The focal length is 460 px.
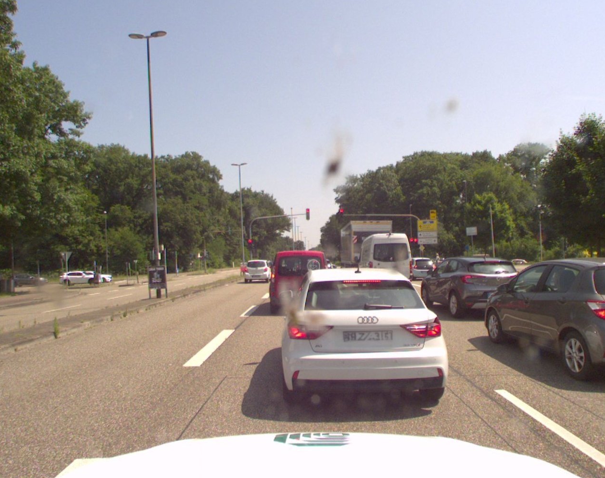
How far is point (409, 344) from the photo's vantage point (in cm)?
450

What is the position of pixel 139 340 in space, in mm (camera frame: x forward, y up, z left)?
(8984, -1963, 3174)

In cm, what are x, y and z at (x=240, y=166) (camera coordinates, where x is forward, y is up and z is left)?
(4309, 648, 579)

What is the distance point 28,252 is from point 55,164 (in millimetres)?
45835

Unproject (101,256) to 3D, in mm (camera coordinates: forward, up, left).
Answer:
(75720, -2895, 32691)

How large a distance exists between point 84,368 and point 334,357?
412 cm

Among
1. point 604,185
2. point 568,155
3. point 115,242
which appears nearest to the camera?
point 604,185

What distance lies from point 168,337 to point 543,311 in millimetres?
6728

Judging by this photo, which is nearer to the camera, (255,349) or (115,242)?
(255,349)

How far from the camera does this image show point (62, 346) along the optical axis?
8402mm

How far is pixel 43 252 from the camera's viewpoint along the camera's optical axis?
71.7 m

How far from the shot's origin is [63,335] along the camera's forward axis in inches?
374

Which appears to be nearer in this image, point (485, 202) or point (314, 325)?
point (314, 325)

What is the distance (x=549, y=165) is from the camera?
2438 centimetres

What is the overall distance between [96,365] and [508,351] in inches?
250

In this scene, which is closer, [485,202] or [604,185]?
[604,185]

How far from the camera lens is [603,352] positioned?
17.3 ft

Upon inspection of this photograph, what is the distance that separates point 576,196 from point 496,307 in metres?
18.4

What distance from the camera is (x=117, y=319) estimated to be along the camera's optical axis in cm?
1221

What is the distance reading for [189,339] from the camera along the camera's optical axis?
29.6ft

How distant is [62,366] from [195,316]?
19.7 feet

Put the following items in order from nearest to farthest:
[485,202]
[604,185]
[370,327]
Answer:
[370,327], [604,185], [485,202]

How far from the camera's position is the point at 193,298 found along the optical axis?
18653mm
